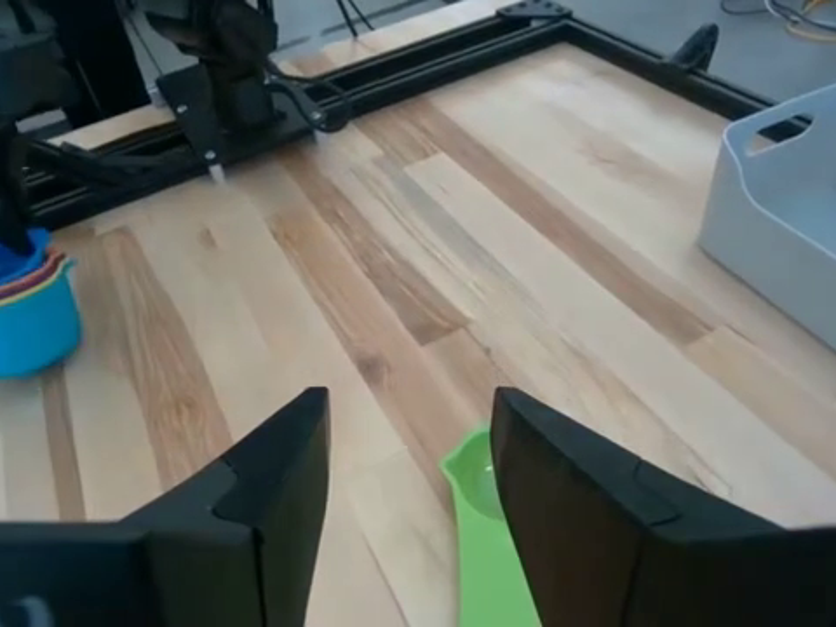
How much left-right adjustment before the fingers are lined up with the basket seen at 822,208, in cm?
Right: 32 cm
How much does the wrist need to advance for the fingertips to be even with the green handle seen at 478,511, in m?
0.12 m
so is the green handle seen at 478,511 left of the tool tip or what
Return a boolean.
False
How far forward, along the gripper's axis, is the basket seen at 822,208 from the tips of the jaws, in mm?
311 mm
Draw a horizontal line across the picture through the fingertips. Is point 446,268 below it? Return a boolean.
False
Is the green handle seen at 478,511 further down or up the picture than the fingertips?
Down
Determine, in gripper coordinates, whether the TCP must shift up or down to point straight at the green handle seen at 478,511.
Down
